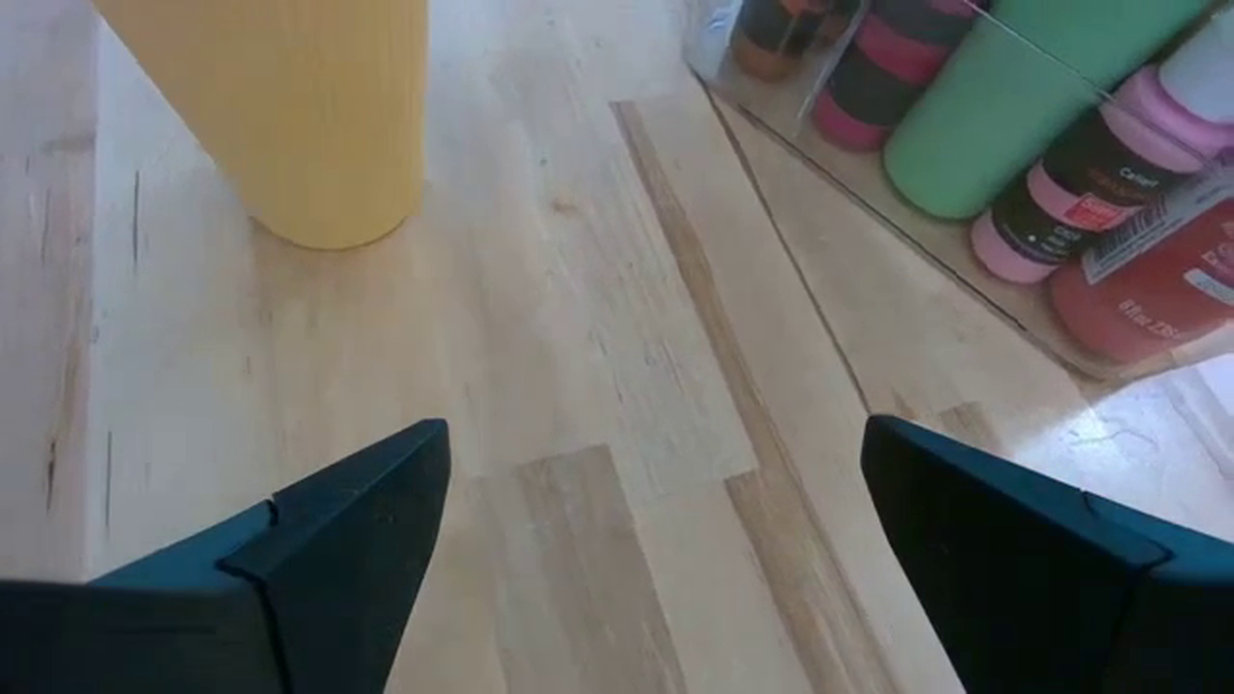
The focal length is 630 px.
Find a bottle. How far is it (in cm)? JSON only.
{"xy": [1142, 141], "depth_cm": 18.4}
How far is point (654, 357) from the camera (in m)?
0.204
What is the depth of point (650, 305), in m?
0.213
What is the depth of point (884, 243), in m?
0.245
